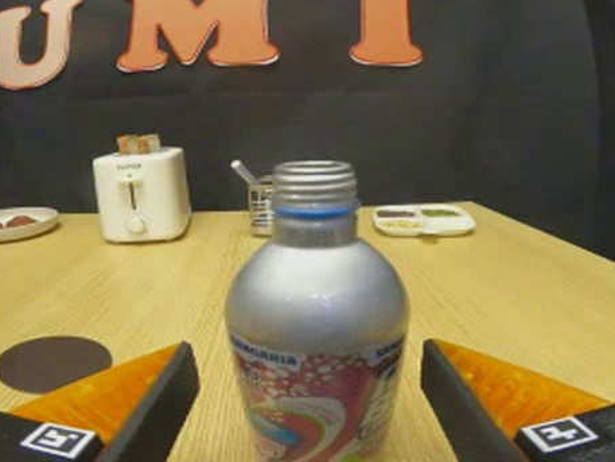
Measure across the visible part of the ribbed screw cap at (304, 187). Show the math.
Physical size ~ 2.8 cm
Edge pixels: (275, 187), (355, 187)
Size in pixels = 355 - 275 = 80 px
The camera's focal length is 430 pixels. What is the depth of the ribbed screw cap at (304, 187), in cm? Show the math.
Depth = focal length * physical size / size in pixels = 430 * 2.8 / 80 = 15.1 cm
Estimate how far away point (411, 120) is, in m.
0.948
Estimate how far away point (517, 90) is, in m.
0.922
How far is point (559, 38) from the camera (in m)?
0.890
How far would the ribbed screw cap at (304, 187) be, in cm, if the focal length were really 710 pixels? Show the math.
Depth = focal length * physical size / size in pixels = 710 * 2.8 / 80 = 24.8 cm
